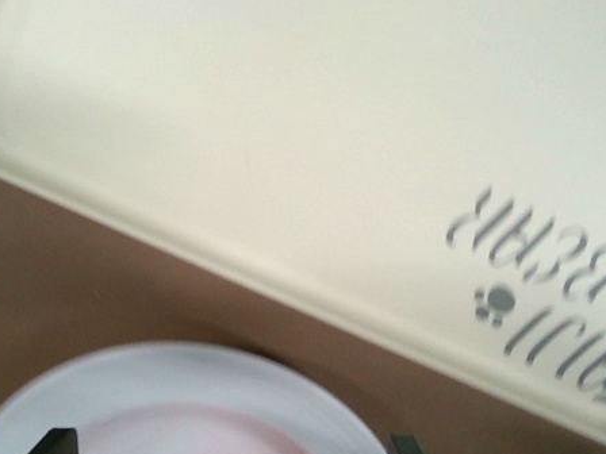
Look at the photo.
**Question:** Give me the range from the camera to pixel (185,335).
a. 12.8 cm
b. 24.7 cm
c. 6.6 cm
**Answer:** b

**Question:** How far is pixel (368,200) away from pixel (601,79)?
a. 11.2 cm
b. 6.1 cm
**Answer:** a

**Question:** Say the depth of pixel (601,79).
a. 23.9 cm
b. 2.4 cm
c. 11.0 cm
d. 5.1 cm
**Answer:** a

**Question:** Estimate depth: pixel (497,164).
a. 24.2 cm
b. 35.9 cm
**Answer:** a

